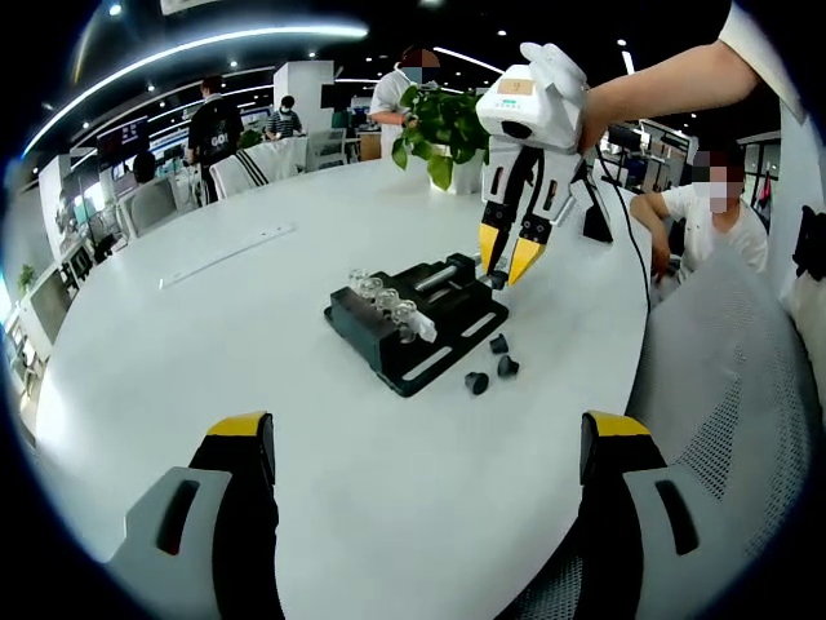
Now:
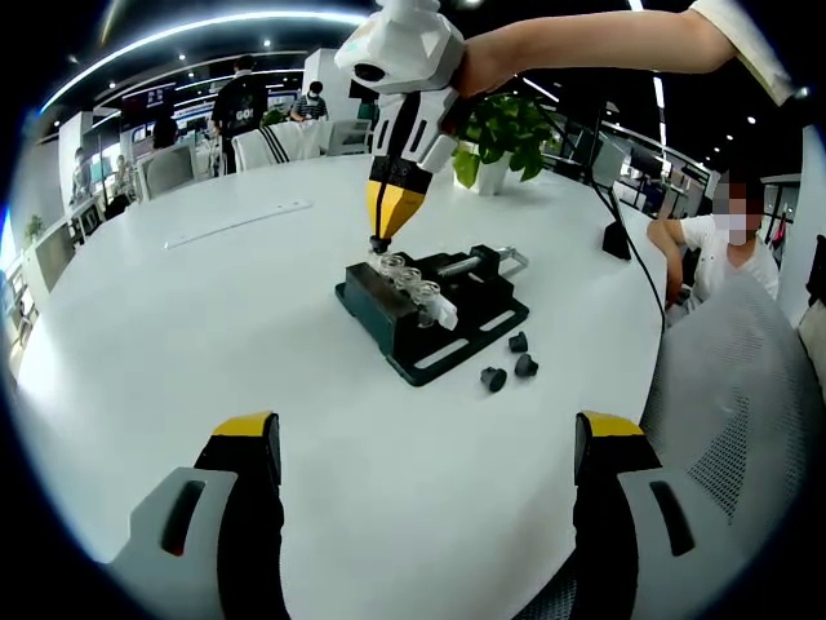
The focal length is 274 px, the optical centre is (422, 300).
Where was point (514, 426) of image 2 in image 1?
[499, 424]
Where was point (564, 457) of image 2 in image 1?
[550, 449]
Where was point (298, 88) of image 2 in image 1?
[270, 104]
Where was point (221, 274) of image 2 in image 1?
[217, 310]
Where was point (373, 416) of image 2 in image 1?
[370, 428]
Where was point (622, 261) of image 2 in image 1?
[604, 244]
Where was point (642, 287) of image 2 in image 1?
[625, 269]
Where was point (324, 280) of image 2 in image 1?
[313, 305]
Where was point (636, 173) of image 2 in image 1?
[616, 148]
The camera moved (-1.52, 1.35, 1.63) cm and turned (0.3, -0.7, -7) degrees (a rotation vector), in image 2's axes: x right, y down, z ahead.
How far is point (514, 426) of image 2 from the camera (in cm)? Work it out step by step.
Same point in image 1: (499, 424)
Lens distortion: too large to triangulate
Depth by eye ≈ 16.7 cm
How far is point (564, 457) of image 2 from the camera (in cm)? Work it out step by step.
Same point in image 1: (550, 449)
Lens distortion: too large to triangulate
Depth by eye ≈ 14.6 cm
